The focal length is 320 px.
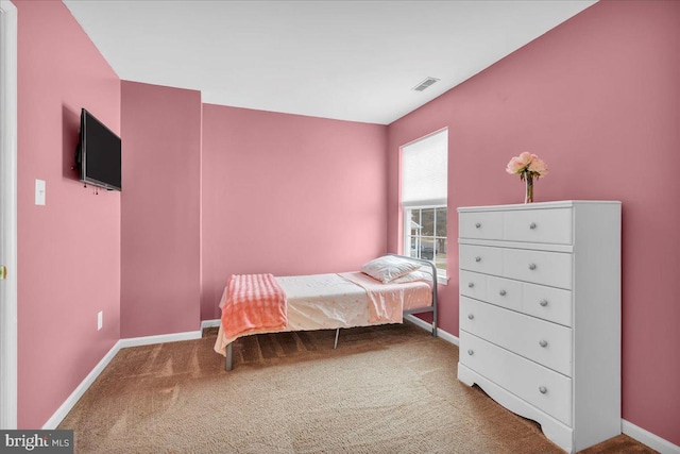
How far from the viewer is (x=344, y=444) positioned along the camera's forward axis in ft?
6.17

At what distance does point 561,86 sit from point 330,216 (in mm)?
2988

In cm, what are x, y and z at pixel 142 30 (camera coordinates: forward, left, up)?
(246, 153, 152)

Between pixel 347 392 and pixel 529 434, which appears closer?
pixel 529 434

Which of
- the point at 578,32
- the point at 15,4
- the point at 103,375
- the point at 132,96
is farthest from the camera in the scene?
the point at 132,96

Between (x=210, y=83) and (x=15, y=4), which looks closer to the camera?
(x=15, y=4)

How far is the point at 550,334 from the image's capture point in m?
1.92

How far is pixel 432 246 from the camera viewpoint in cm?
402

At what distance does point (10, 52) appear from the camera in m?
1.57

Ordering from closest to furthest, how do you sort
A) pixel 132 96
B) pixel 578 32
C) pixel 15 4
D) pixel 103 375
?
pixel 15 4, pixel 578 32, pixel 103 375, pixel 132 96

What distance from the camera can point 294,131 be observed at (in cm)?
440

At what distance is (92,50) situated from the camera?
264 cm

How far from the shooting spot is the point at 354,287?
347 cm

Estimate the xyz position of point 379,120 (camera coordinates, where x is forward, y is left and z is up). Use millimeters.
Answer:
(4668, -585, 1561)

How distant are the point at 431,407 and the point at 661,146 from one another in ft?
7.09

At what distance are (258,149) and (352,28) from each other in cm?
222

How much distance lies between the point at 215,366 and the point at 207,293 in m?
1.31

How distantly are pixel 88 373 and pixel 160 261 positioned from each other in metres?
1.22

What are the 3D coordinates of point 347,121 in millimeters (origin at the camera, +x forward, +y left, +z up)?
(4672, -117, 1546)

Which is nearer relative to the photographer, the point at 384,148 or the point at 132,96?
the point at 132,96

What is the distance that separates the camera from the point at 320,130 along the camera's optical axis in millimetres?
4527

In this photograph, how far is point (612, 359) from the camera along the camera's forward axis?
6.40 ft

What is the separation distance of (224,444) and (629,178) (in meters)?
2.94
